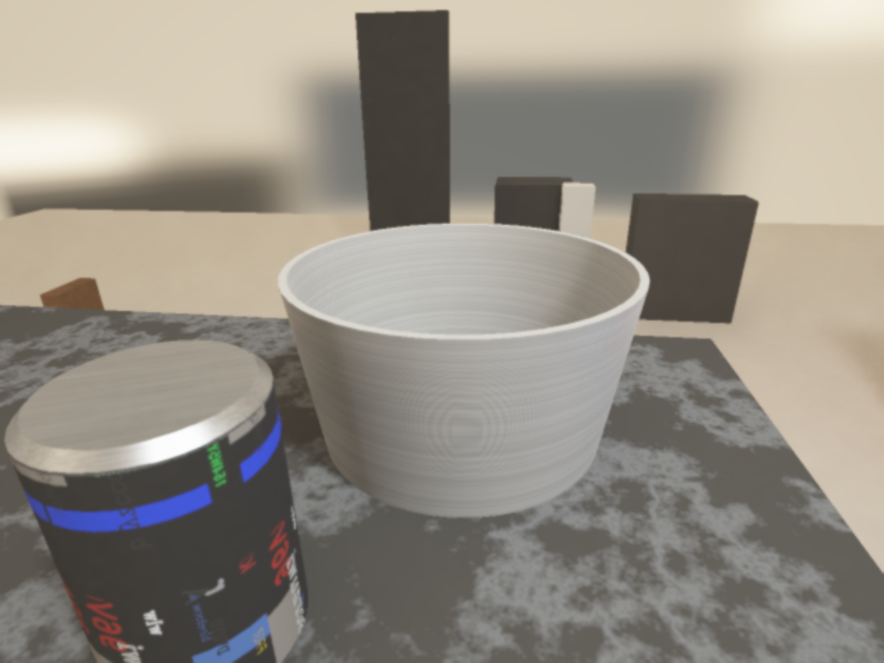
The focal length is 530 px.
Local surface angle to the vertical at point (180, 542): 0°
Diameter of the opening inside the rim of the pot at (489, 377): 18.9 centimetres
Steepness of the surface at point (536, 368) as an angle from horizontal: 82°
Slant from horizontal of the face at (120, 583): 90°
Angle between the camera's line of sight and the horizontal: 24°
